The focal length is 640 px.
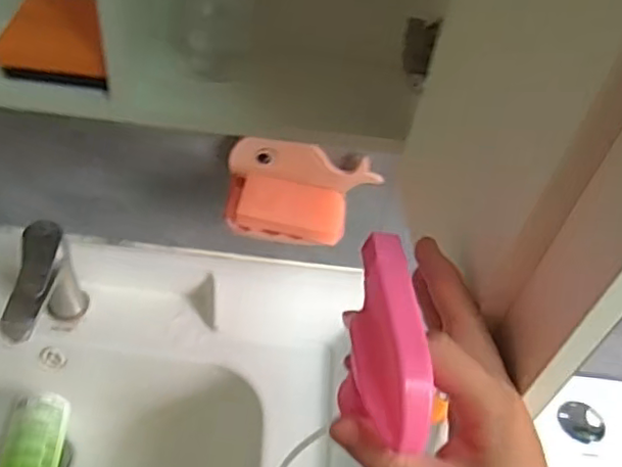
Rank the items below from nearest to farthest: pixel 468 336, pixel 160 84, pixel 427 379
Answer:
pixel 427 379, pixel 468 336, pixel 160 84

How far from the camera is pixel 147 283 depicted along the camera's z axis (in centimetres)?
80.2

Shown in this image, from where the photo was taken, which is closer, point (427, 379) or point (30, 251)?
point (427, 379)

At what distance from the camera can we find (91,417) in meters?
0.778

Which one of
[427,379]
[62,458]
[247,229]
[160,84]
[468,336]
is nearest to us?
[427,379]

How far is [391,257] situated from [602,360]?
776mm

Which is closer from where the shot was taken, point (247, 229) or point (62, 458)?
point (247, 229)

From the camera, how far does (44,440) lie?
72.0cm

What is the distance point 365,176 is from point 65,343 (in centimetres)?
42.6

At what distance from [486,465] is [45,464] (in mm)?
609

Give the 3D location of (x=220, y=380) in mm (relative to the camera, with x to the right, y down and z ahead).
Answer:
(-115, 184, 777)

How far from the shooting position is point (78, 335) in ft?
2.565

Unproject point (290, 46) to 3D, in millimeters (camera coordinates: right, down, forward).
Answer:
(-18, -154, 540)

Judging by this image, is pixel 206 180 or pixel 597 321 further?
pixel 206 180

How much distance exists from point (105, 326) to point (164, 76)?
38.7cm

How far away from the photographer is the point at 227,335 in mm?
784

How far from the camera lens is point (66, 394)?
2.543 ft

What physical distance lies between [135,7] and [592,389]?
869mm

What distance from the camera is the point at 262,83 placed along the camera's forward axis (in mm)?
550

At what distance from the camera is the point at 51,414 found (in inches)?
29.06

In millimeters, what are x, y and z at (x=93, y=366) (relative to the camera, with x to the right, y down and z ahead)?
(-277, 169, 784)

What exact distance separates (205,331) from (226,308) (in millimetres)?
40

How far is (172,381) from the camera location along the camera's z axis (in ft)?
2.579
